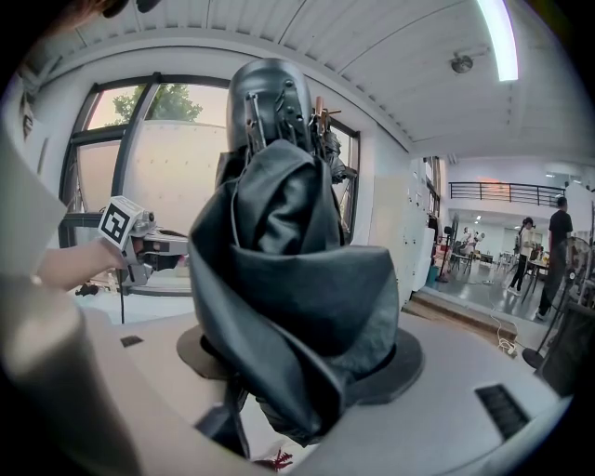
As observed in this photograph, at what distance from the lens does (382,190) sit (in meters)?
1.487

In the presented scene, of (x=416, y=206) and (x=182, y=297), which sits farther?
(x=416, y=206)

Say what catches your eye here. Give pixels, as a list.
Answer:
- folded black umbrella [287, 250]

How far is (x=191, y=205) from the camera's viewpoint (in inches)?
42.02

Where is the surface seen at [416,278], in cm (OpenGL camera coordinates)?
(181.3, -66.0, -173.6)

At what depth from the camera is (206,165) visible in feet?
3.518

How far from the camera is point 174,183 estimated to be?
3.168ft

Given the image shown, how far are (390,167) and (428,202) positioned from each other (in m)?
0.761

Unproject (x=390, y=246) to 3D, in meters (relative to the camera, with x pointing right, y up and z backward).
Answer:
(1.022, -0.127, -1.413)

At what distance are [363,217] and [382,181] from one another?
1.617 ft

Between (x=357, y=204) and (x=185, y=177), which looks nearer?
(x=185, y=177)

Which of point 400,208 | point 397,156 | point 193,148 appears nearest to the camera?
point 193,148

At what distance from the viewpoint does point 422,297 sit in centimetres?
170.1

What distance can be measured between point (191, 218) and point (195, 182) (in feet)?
1.051

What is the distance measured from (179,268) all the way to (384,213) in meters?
2.271

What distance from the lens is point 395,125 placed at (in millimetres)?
1606

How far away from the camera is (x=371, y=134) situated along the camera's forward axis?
1.558 metres

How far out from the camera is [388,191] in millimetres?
1423
